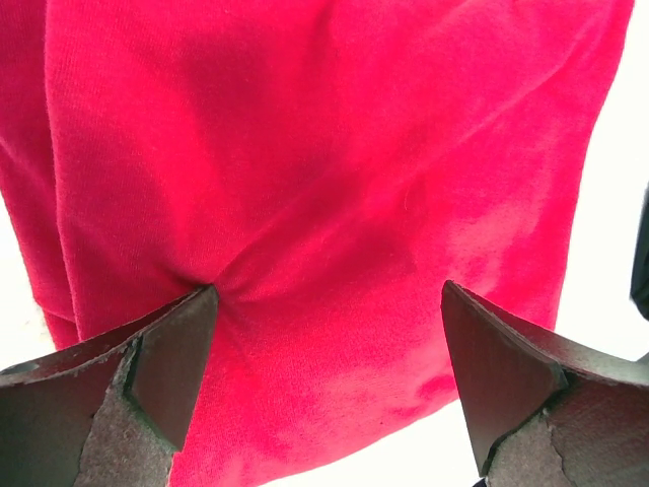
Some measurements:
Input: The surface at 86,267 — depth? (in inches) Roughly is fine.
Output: 5 in
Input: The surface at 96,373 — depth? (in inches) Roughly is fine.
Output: 3 in
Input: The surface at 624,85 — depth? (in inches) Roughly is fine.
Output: 9 in
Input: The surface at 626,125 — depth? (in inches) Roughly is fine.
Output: 10 in
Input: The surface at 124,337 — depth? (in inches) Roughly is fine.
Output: 4 in
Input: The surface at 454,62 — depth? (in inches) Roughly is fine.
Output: 6 in
